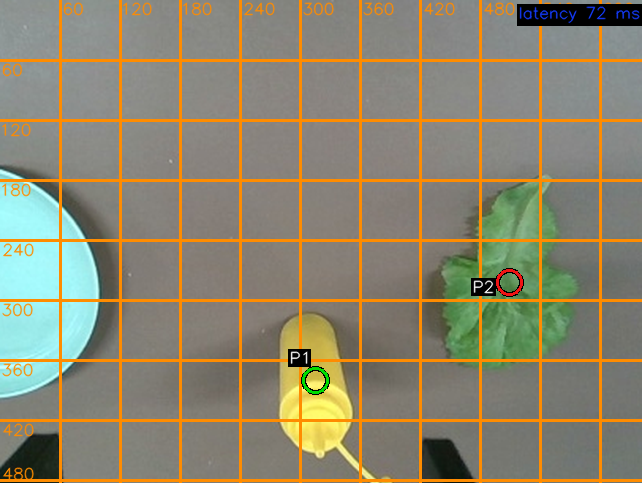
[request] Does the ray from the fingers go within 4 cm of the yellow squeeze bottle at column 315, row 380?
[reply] no
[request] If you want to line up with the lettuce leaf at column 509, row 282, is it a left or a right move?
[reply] right
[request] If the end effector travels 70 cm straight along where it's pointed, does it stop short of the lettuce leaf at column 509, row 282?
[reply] no
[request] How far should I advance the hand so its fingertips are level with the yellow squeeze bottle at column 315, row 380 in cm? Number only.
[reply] 22.2
